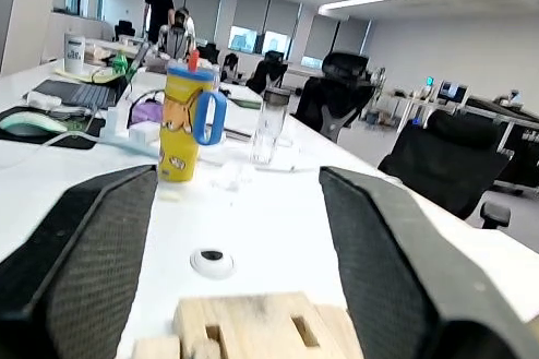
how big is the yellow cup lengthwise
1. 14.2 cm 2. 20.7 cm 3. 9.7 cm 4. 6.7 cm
2
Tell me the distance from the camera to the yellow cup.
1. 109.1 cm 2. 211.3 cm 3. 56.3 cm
3
